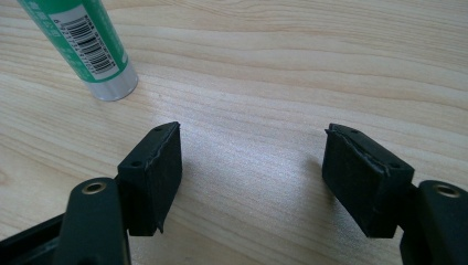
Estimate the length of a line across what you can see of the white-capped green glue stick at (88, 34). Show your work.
Actual span ≈ 2.4 cm
Edges: (63, 55), (108, 18)
Span in pixels = sqrt((108 - 63)^2 + (55 - 18)^2) = 58 px
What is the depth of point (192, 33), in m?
0.150
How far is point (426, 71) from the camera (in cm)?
13.7
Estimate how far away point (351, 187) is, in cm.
7.5
